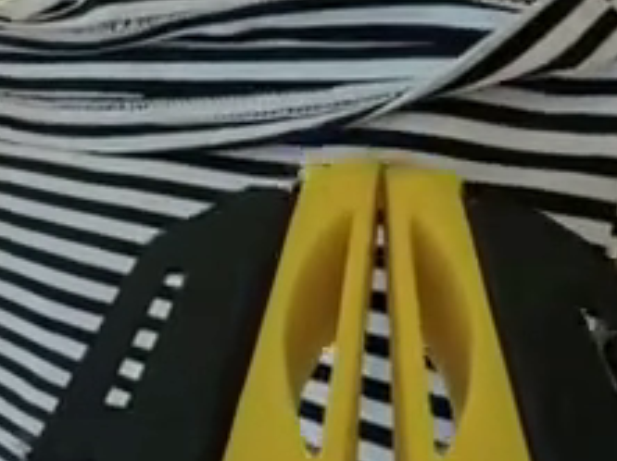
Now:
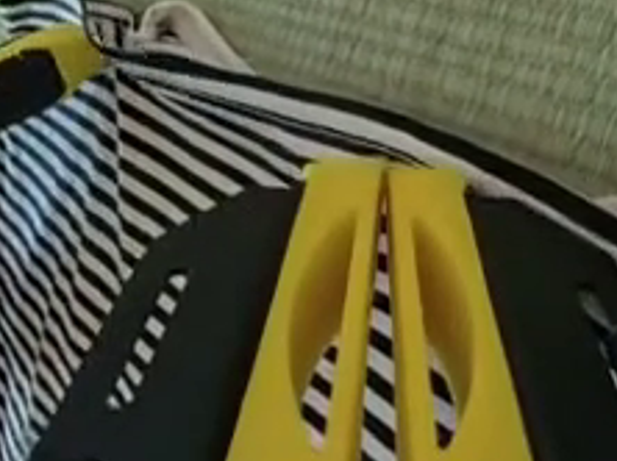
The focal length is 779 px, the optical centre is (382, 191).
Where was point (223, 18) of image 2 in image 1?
out of view
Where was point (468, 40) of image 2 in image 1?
out of view
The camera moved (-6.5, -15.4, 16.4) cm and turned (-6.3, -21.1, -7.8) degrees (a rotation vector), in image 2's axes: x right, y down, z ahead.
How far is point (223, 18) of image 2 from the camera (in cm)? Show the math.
In image 1: out of view, so can't triangulate
Estimated depth ≈ 34.0 cm
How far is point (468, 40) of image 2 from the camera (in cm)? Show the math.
In image 1: out of view, so can't triangulate
Estimated depth ≈ 23.5 cm
